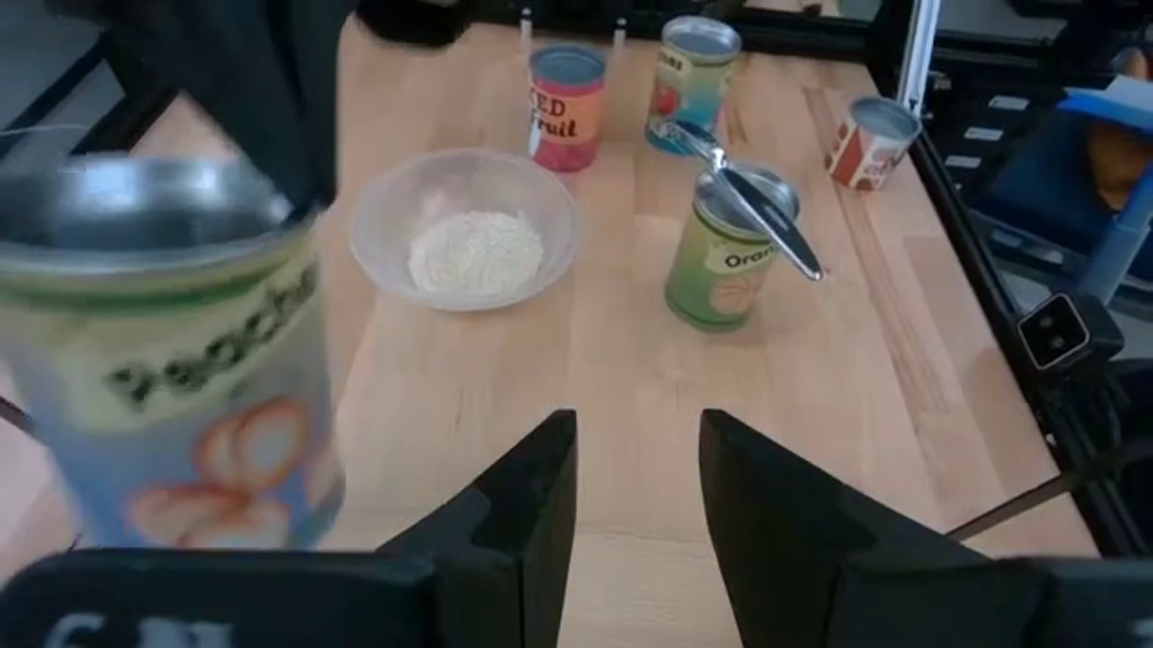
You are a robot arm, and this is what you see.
(1) What should the robot do to move the bowl located at (454, 180) to where the green can located at (726, 252) is? Give the distances along the camera's left/right, up/down and forward/back. Round it.
Solution: right: 19 cm, down: 7 cm and back: 9 cm
(2) Compared with 9 cm, is the bowl located at (454, 180) wider? Write 1 for yes and 0 for no.
Solution: 1
